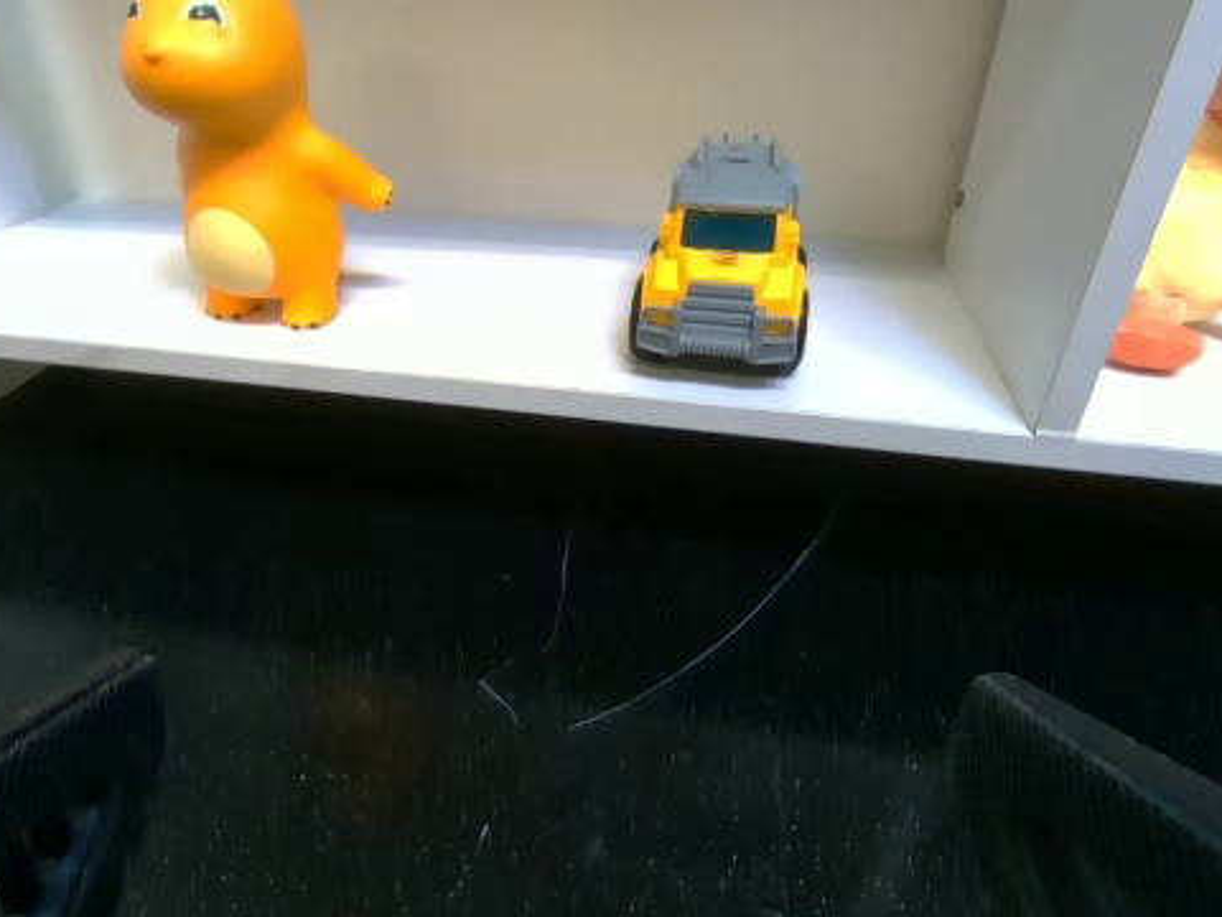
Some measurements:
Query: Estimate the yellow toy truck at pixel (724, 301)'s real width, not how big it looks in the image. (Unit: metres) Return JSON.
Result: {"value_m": 0.052}
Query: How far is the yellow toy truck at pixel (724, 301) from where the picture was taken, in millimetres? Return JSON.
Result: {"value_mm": 280}
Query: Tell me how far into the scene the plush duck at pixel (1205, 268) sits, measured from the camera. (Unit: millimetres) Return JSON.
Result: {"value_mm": 299}
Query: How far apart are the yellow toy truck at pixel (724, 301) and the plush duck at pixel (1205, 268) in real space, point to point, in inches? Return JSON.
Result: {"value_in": 7.2}
